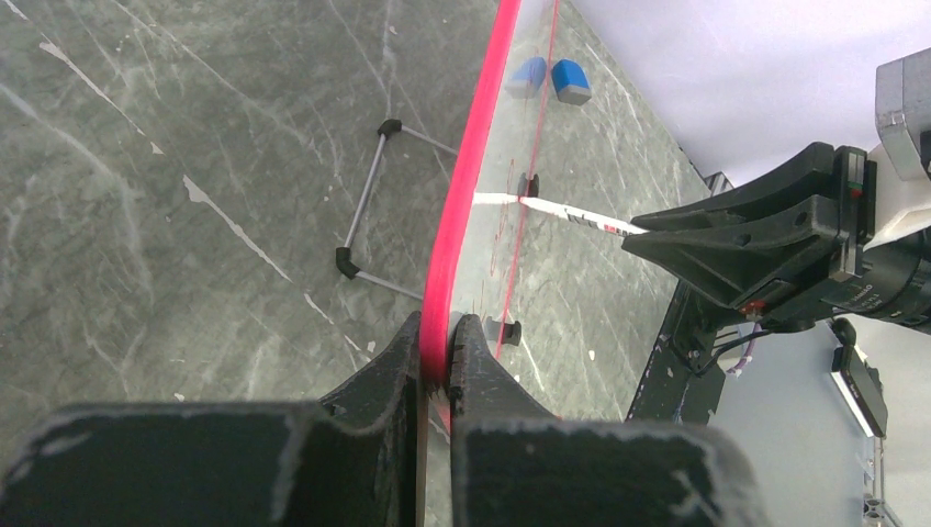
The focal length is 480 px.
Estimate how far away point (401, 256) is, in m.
0.39
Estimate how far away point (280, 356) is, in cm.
31.8
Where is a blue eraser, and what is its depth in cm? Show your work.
Location: (570, 81)
Edges: (564, 60), (576, 104)
Size in the image = sqrt((576 - 564)^2 + (104 - 60)^2) = 46 px
True size ≈ 5.6 cm
Depth = focal length * true size / size in the image = 480 * 5.6 / 46 = 58.4 cm
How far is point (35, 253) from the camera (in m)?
0.26
